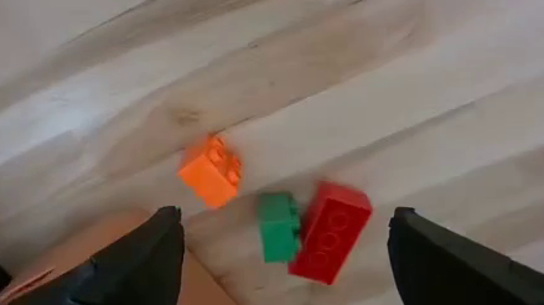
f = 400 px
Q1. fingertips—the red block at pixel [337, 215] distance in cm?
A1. around 14.2 cm

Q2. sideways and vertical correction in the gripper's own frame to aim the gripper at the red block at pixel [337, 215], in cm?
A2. right 4.2 cm / down 6.2 cm

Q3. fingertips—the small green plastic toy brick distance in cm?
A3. around 13.5 cm

